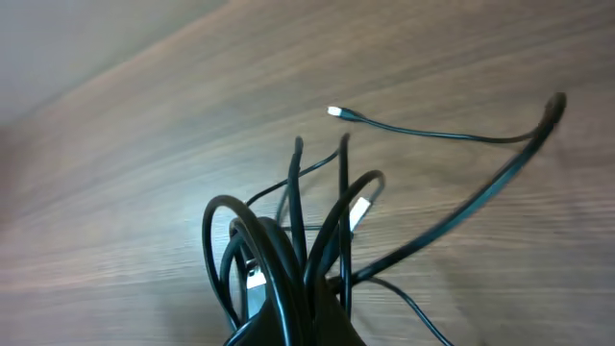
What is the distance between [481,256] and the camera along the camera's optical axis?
0.206m

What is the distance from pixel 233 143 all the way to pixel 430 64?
0.214m

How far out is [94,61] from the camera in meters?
0.563

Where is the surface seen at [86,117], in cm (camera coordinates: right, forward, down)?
(-38.7, 54.7, -9.7)

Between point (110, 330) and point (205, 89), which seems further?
point (205, 89)

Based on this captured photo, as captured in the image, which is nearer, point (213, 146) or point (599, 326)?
point (599, 326)

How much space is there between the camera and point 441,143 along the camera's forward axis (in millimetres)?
243

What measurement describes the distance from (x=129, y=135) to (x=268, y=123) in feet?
0.833

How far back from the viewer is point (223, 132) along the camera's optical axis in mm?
365

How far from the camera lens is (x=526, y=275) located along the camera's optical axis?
192 millimetres

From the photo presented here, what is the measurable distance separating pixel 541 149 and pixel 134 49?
596mm

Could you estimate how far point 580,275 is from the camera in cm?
18.1

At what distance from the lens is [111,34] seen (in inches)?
20.20

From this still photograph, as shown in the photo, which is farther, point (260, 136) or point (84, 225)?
point (84, 225)

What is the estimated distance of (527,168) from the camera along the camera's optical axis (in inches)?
8.30

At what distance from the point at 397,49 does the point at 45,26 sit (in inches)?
21.88

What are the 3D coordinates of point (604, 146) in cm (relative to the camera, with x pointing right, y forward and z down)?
(19.0, 19.5, -1.6)
